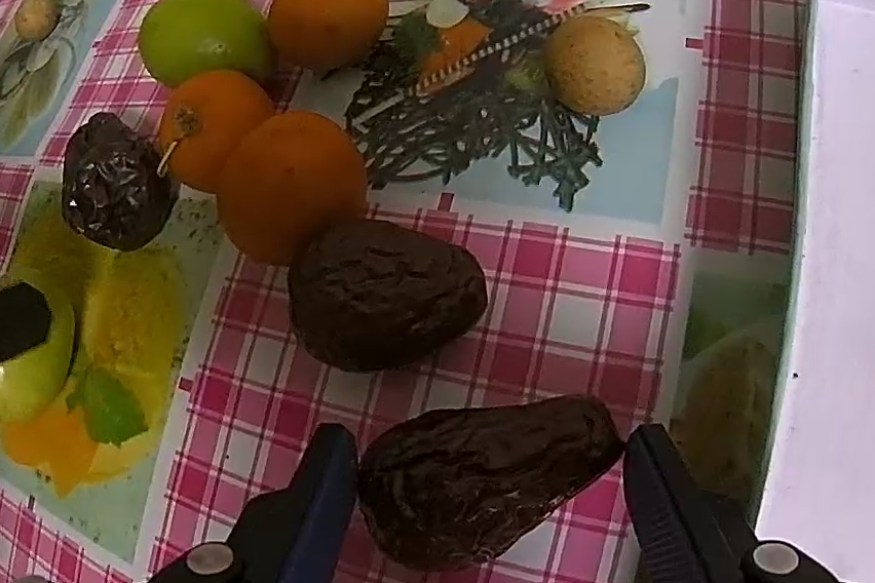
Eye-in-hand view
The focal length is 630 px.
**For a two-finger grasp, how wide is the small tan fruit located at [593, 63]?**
roughly 0.025 m

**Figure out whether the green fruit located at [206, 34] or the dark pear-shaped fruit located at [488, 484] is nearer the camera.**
It looks like the dark pear-shaped fruit is nearer.

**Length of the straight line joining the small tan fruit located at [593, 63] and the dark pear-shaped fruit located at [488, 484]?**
0.098 m

